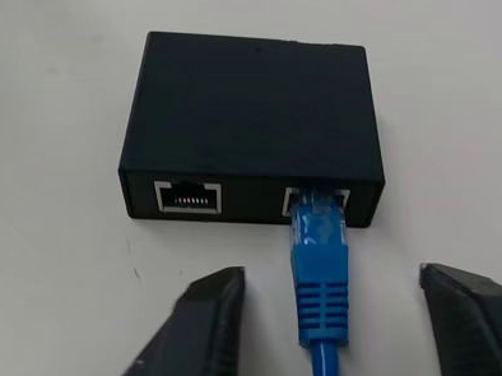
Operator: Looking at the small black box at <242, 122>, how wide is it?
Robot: Something like 5.7 centimeters.
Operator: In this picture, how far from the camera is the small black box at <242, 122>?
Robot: That's 11.5 centimeters.
